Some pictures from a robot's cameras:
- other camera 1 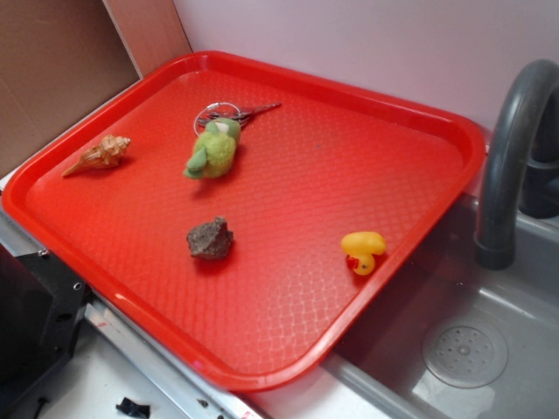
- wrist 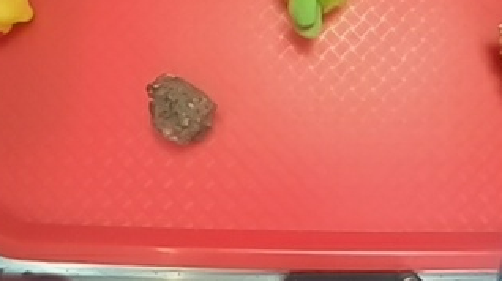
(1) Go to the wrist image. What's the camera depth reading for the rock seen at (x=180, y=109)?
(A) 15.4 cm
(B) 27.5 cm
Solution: B
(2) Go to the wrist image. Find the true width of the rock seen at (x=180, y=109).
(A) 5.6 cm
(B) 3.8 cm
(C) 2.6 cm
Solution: B
